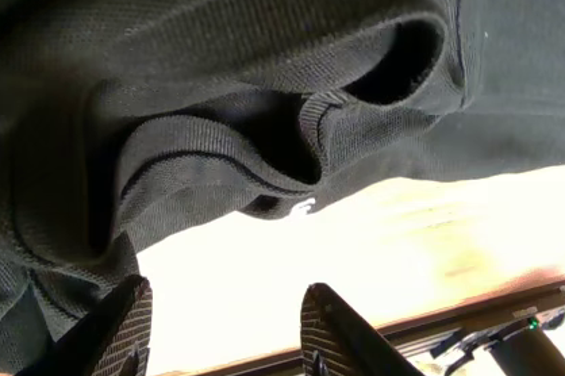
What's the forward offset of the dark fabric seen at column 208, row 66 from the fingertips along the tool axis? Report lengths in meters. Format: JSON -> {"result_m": 0.016}
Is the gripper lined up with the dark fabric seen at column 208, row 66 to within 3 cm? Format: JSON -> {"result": false}
